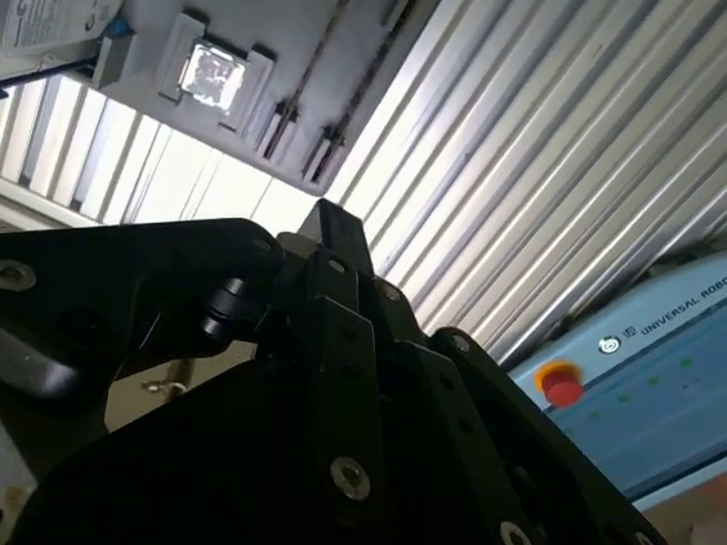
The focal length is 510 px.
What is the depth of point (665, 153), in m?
0.360
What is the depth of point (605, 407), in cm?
43.4
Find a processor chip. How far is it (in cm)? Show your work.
Position in the image: (213, 74)
Endpoints: (185, 64), (239, 89)
Apparent span = sqrt((239 - 185)^2 + (89 - 64)^2) = 60 px
True span ≈ 3.7 cm
Depth = focal length * true span / apparent span = 510 * 3.7 / 60 = 31.4 cm
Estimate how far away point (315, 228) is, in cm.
14.9
